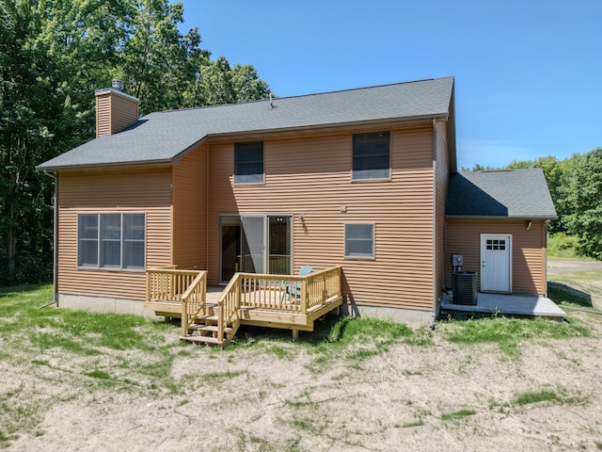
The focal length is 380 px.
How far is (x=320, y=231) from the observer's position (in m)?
9.72

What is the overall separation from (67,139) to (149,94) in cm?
750

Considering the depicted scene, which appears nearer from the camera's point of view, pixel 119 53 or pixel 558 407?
pixel 558 407

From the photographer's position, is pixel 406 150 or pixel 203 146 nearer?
pixel 406 150

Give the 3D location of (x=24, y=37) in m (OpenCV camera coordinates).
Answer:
(-12.34, -8.43, 16.78)

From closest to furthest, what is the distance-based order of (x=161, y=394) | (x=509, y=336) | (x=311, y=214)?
(x=161, y=394) < (x=509, y=336) < (x=311, y=214)

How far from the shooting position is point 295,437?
4.50 metres

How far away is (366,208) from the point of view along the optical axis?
9320 mm

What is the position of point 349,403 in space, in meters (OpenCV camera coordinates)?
(0.70, 2.55, 5.40)

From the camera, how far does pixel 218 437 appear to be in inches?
176

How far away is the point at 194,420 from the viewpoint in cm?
488

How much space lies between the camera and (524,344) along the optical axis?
24.9ft

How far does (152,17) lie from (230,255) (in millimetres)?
20651

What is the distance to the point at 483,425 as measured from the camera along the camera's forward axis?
479cm

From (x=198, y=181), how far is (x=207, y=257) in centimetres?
217

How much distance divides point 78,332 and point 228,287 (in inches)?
143

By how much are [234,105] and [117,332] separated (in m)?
8.64

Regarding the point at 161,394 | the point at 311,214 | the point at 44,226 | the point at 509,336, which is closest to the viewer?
the point at 161,394

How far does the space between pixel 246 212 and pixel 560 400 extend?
7.83 metres

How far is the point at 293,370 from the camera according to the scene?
21.6ft

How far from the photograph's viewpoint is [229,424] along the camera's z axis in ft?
15.7

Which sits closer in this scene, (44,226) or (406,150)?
(406,150)

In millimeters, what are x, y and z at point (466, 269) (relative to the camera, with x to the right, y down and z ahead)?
(5589, 1481, 12711)
